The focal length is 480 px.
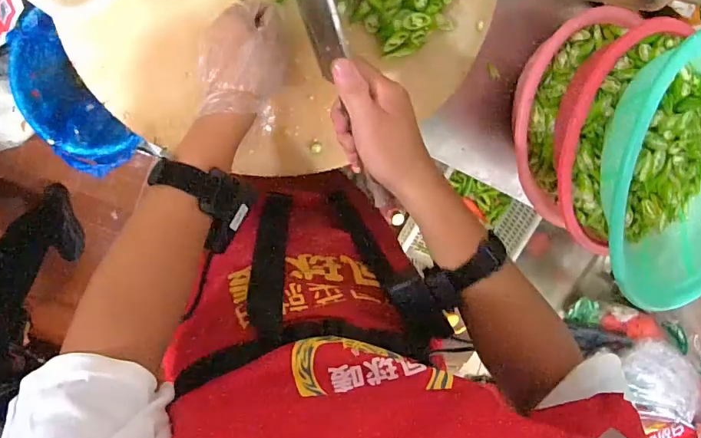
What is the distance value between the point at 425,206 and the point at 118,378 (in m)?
0.260

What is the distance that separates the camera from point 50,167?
130.2 cm

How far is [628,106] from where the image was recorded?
1.148 feet

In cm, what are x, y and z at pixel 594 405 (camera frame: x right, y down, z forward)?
(17.1, 12.9, 27.6)

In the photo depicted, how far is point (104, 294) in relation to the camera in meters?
0.295

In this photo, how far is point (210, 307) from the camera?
0.424 meters

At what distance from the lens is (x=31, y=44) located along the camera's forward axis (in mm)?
780

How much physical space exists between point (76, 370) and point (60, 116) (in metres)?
0.834

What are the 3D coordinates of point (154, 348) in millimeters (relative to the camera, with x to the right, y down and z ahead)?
(-139, 97, 316)

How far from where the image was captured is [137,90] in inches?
16.76

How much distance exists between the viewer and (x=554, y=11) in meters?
0.538

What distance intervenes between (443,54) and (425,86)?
0.041m

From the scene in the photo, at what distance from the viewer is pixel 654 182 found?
0.423 m

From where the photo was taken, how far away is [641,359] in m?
0.705

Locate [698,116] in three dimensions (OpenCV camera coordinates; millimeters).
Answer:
(384, -96, 402)

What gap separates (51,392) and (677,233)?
62.4cm

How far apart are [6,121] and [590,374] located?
1390 mm
